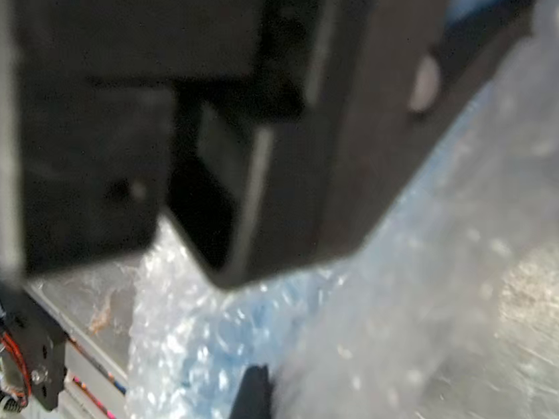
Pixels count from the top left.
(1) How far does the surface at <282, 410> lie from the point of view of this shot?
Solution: 8.5 cm.
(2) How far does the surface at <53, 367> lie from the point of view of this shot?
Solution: 33.3 cm.
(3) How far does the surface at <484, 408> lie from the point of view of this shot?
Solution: 16.4 cm.
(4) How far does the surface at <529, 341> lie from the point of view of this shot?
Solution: 15.0 cm.
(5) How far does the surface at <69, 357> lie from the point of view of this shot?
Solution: 33.0 cm.
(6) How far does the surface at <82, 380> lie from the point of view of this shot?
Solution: 32.9 cm.
